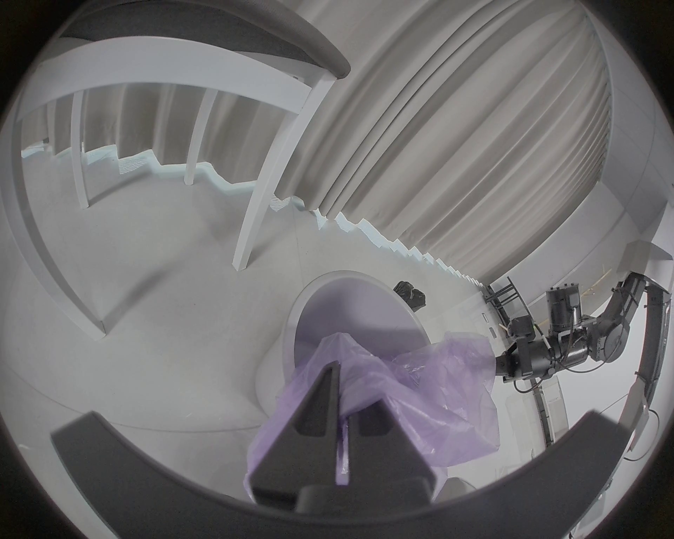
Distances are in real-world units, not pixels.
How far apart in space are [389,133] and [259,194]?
0.51m

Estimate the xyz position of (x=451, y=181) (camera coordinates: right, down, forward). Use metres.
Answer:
(0.534, -0.418, 0.713)

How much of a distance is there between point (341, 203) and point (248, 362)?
2.072 feet

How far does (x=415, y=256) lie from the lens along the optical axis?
3.928 ft

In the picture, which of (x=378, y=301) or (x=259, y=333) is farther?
(x=259, y=333)

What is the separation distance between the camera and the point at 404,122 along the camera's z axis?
48.1cm

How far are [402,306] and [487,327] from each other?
1.82 meters

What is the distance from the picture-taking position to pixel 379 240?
3.267ft

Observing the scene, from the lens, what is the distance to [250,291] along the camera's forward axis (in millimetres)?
397

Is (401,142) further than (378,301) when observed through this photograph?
Yes

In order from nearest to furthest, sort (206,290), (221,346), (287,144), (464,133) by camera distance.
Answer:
(287,144)
(221,346)
(206,290)
(464,133)

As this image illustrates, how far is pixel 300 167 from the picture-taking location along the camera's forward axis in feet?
1.92

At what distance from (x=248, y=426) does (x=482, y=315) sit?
2.05 metres

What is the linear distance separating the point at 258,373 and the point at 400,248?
41.02 inches

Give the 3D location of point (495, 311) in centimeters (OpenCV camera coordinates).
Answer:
(231.3, 60.5, 209.5)

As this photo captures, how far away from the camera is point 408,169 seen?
708 millimetres

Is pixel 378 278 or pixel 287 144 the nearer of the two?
pixel 287 144

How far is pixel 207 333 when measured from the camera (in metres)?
0.29

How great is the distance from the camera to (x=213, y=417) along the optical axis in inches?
8.20

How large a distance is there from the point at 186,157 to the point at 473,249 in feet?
6.44

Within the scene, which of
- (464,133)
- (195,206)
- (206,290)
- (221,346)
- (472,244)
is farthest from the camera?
(472,244)

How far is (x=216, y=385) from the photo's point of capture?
0.24 metres

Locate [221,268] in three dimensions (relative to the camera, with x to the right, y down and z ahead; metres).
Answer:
(-0.271, -0.004, 0.382)
